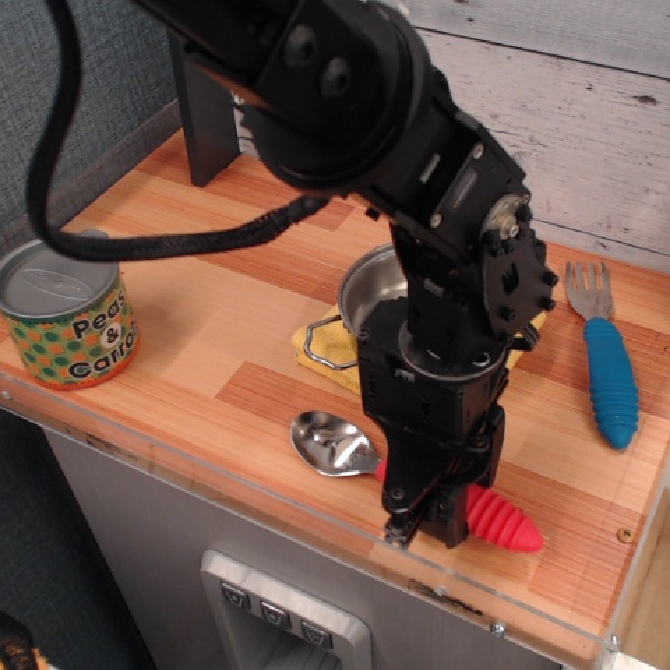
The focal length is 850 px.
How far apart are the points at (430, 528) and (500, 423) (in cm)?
5.7
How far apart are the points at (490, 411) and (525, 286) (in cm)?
9.2
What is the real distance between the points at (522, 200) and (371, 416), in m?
0.124
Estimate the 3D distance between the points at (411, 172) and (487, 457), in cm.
18.7
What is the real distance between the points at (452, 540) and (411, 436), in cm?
5.8
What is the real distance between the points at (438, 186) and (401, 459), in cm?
13.3
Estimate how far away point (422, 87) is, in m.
0.198
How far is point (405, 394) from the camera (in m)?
0.333
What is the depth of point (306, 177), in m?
0.211
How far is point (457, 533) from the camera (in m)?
0.368
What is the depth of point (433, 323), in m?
0.303
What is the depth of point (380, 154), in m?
0.197
